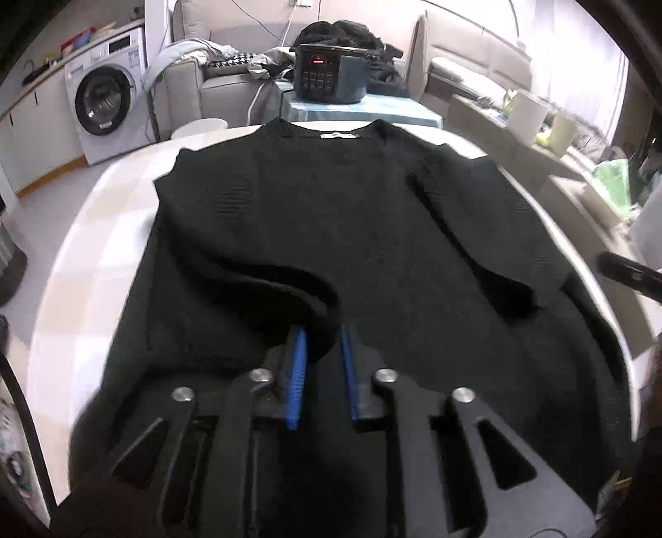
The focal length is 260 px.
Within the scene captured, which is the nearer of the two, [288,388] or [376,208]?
[288,388]

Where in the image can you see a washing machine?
(104, 104)

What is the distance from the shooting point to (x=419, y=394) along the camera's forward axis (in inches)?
2.46

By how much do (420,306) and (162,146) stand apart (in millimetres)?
500

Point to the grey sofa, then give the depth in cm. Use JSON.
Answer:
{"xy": [195, 79], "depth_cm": 117.8}

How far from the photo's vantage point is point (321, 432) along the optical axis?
0.391ft

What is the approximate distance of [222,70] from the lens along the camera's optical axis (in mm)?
1326

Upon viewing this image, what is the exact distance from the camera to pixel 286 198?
254 mm

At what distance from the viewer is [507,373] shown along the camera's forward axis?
0.154m

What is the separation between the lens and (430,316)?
7.04 inches

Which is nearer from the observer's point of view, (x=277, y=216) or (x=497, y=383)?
(x=497, y=383)

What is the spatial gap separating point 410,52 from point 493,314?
114.75 inches

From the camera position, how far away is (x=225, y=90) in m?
1.279

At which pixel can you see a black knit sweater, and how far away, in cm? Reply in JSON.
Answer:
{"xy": [372, 215], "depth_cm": 25.4}

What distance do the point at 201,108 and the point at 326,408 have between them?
6.011 ft

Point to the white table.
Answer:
(83,265)

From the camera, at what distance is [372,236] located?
0.231 metres

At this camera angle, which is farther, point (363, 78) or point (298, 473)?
point (363, 78)

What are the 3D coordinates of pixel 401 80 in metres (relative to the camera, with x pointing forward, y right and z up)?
(1.079, 0.412, 0.979)

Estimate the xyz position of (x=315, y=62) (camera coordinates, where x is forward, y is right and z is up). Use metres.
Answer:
(0.704, -0.033, 0.707)

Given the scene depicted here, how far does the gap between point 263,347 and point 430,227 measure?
0.212 m
